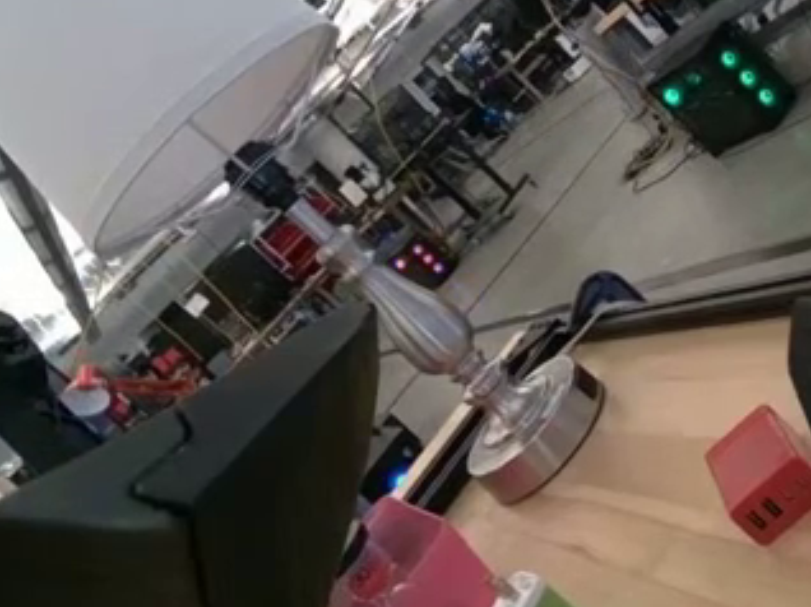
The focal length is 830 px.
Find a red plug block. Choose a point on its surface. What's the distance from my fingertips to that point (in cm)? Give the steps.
Where the fingertips would meet: pixel (600, 339), depth: about 10.9 cm
Red plug block: pixel (771, 485), depth: about 39.2 cm
Forward = object depth - fingertip depth = 39.2 - 10.9 = 28.3 cm
Right of the fingertips: about 10.9 cm
Down from the fingertips: about 11.8 cm
Distance = sqrt(forward^2 + right^2 + down^2) = sqrt(28.3^2 + 10.9^2 + 11.8^2) = 32.5 cm
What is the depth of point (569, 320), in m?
0.82
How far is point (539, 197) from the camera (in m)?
5.36
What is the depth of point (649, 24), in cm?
365.8
